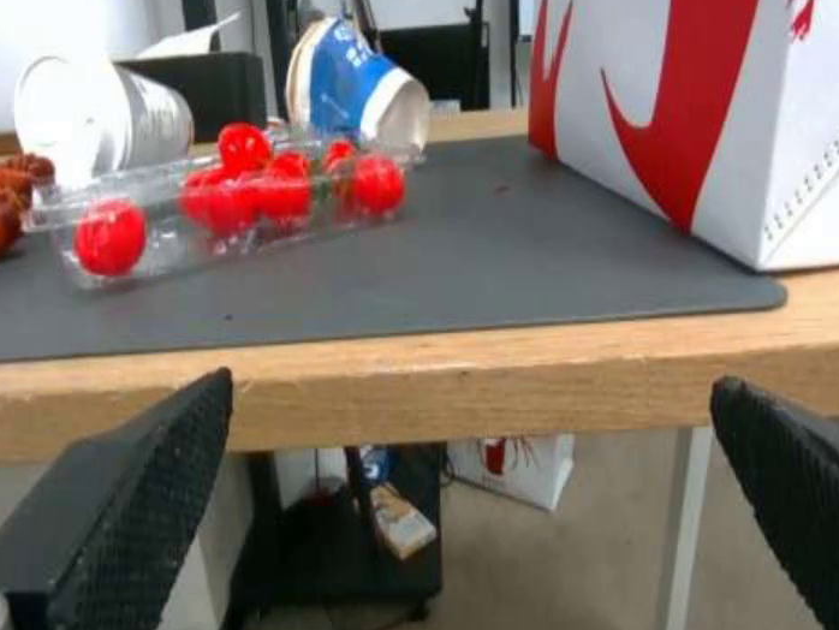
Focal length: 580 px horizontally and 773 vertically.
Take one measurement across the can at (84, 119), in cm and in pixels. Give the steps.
Physical size ~ 15.3 cm
Edges: (15, 119), (192, 119)
Apparent size = 192 - 15 = 177 px
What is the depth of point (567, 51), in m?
0.361
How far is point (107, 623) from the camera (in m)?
0.077
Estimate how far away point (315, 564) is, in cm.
118.5
